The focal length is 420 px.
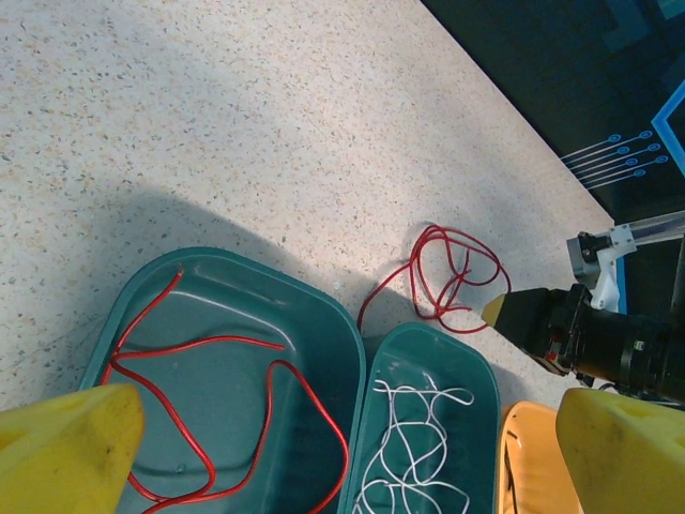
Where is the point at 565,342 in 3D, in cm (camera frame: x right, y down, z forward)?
(17.5, 6.7, 32.5)

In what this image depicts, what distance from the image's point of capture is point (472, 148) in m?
0.559

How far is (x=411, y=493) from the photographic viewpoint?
0.369 m

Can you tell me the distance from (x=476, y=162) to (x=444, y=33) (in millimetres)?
185

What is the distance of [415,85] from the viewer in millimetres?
503

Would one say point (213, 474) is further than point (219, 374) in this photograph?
No

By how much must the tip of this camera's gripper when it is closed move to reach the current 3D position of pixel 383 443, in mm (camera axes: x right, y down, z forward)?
(34, 126, 263)

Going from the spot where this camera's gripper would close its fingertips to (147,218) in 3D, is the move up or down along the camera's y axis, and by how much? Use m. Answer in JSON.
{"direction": "up", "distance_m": 0.059}

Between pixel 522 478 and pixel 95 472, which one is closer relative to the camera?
pixel 95 472

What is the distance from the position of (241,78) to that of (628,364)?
0.375 meters

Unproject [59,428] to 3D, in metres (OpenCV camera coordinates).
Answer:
(-0.048, 0.029, 0.070)

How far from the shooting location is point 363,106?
43.5 cm

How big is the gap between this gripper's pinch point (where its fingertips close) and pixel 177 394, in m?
0.209

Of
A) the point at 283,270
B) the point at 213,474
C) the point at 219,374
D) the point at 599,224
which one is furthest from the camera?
the point at 599,224

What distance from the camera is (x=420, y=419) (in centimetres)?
39.5

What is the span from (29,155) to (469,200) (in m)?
0.449

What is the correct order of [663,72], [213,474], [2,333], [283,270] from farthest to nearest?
[663,72]
[283,270]
[213,474]
[2,333]

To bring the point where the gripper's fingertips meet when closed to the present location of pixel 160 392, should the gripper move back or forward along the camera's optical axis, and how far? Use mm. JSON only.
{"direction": "forward", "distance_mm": 151}

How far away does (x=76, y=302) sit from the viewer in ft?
0.796

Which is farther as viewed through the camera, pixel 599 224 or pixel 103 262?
pixel 599 224

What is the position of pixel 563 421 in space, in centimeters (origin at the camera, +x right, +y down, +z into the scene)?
(4.9, 3.7, 9.2)

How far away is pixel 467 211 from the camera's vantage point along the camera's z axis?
1.709 feet

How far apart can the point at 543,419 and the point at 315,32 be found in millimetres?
470

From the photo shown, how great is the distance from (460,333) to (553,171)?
0.415 meters

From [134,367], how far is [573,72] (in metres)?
0.669

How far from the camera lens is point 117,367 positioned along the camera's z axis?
0.779ft

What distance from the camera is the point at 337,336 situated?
29.4cm
